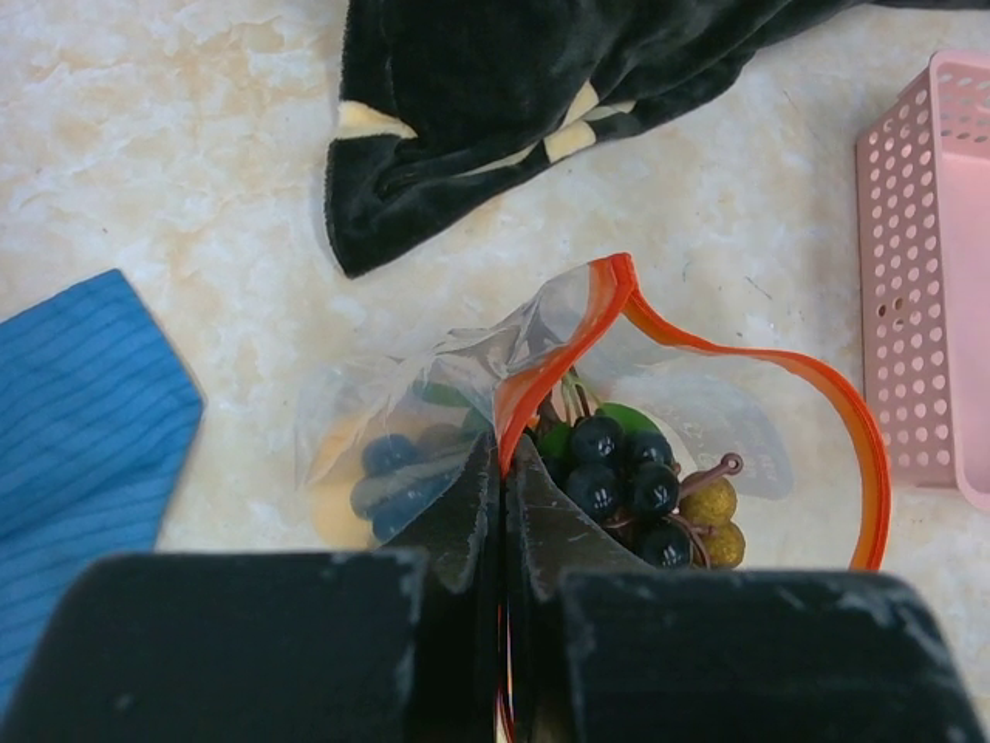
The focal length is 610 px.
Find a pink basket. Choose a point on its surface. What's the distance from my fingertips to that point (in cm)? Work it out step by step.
Where the fingertips would meet: pixel (506, 450), depth ≈ 14.9 cm
Pink basket: pixel (922, 158), depth ≈ 38.8 cm
Ahead = object depth - fingertip depth = 38.8 - 14.9 = 23.9 cm
Right of the fingertips ≈ 27.2 cm
Down from the fingertips ≈ -15.8 cm
Straight-line distance = √(ahead² + right² + down²) = √(23.9² + 27.2² + (-15.8)²) = 39.5 cm
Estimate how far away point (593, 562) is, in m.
0.078
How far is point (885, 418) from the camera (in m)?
0.400
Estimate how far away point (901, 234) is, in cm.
40.3
